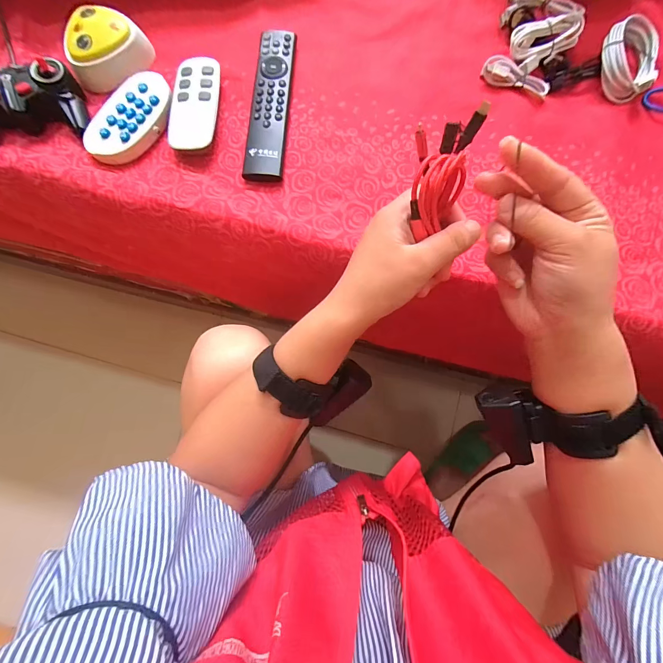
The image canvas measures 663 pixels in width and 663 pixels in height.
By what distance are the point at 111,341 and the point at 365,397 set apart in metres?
0.978

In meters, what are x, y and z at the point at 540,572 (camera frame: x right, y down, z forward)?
(0.212, 0.245, 0.327)

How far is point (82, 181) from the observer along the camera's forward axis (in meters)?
0.343

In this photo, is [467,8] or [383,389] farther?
[383,389]

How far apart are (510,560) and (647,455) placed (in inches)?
8.14

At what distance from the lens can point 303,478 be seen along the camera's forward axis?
0.392m

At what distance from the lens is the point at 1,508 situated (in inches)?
36.91

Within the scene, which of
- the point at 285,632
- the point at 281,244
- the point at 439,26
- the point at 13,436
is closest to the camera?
the point at 285,632

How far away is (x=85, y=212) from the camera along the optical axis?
386 millimetres

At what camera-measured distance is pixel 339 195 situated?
33.7 cm

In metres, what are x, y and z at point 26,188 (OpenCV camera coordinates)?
(-0.353, -0.165, 0.373)

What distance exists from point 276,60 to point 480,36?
23.9 centimetres

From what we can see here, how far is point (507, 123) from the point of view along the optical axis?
0.350 meters

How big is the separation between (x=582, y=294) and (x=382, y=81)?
1.058 ft

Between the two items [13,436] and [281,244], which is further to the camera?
[13,436]

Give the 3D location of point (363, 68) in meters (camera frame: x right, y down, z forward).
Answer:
(0.037, -0.300, 0.368)

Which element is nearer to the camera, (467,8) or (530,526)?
(530,526)

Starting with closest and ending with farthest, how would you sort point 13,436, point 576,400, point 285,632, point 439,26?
point 285,632
point 576,400
point 439,26
point 13,436

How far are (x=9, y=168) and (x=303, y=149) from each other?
1.040 ft

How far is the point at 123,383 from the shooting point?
126.5 cm

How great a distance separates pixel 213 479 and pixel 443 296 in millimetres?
358

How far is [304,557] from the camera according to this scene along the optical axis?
24.3 centimetres

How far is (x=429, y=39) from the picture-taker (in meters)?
0.378
